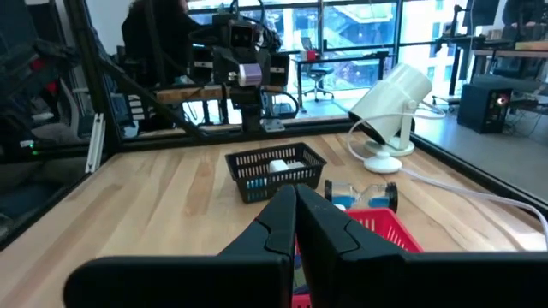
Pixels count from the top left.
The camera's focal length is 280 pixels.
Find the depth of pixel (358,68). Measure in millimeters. Pixel (358,68) sits about 3882 millimeters away.
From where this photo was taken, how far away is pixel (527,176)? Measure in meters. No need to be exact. Around 2.09 meters.
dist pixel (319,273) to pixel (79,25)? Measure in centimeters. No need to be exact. Around 77 centimeters, point to point.
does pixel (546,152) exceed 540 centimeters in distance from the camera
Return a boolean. False
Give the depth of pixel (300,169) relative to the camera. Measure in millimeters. Depth: 454 millimeters.
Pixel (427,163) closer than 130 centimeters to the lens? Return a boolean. True
